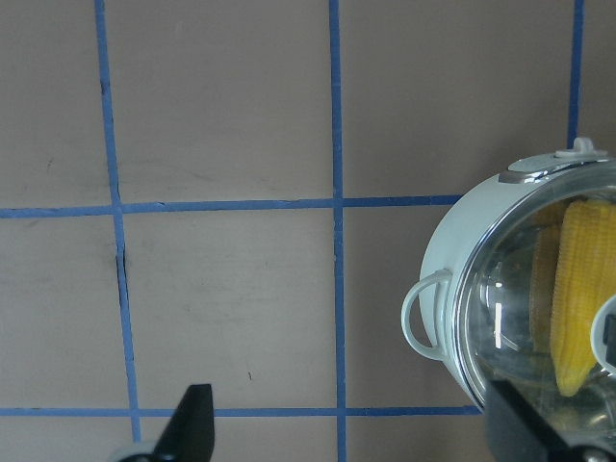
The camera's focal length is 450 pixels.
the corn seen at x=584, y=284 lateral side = right
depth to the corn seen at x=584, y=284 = 38.2 cm
